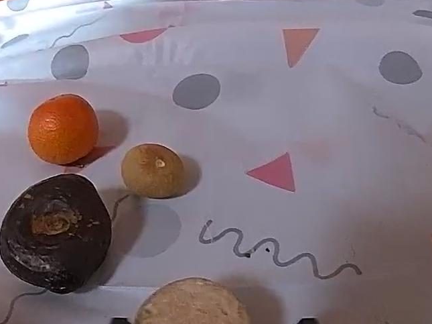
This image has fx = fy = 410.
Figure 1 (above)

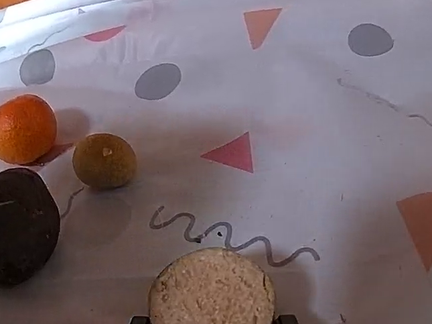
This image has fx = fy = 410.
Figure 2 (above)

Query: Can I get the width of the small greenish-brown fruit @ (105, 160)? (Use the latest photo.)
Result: Roughly 1 inch.
